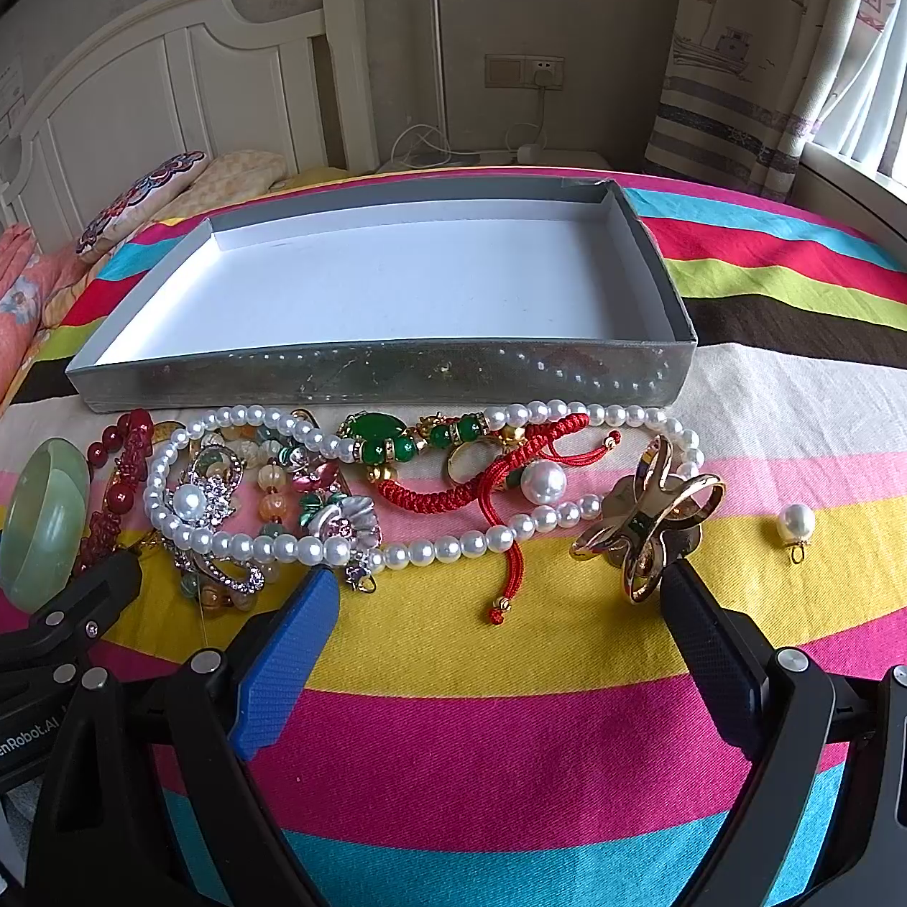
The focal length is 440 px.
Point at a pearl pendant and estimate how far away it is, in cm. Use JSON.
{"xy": [544, 480], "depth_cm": 12.7}
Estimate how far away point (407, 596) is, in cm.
11.6
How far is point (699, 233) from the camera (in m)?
0.26
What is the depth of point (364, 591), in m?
0.11
